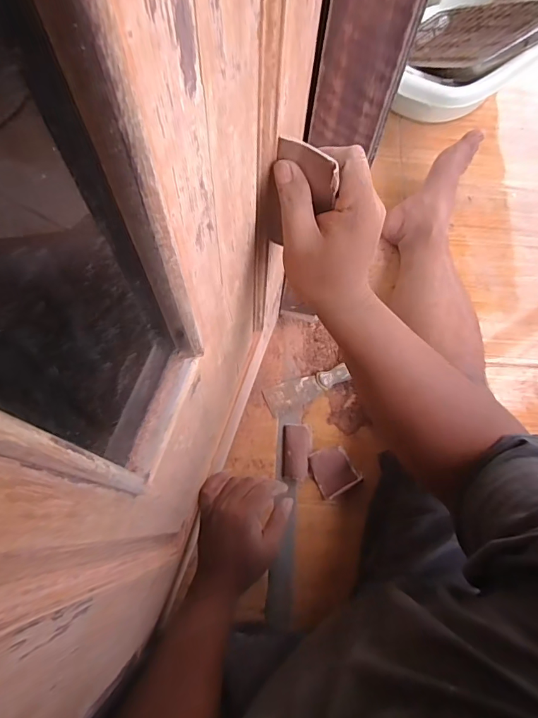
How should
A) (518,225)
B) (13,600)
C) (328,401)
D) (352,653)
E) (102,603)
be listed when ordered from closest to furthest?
1. (13,600)
2. (102,603)
3. (352,653)
4. (328,401)
5. (518,225)

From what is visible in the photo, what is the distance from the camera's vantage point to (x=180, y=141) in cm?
16.3

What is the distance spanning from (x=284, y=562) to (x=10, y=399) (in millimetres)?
556

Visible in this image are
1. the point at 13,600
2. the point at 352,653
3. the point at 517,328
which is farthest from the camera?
the point at 517,328

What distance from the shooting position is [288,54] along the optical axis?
0.843 ft

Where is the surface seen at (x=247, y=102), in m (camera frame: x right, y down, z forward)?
(-0.011, -0.134, 0.225)

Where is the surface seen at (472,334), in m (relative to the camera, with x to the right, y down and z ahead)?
(0.308, -0.038, 0.649)

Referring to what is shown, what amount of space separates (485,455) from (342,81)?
0.330 meters

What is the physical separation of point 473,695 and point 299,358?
21.40 inches

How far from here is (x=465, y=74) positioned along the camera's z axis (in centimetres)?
77.8

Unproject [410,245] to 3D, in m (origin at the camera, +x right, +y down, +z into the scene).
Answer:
(0.249, -0.199, 0.750)

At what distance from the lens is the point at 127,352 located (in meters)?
0.200

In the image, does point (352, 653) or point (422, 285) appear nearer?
point (352, 653)

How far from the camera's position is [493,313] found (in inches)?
31.07

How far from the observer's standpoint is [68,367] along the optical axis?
153mm

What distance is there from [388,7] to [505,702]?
41.3cm

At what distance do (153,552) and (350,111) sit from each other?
420 millimetres

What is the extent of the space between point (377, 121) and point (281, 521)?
0.428m

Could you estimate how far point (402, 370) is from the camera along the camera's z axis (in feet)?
1.205

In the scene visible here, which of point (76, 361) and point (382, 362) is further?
point (382, 362)

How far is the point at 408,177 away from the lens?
0.858m

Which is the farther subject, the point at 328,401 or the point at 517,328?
the point at 517,328

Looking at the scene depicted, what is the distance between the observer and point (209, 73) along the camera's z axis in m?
0.168
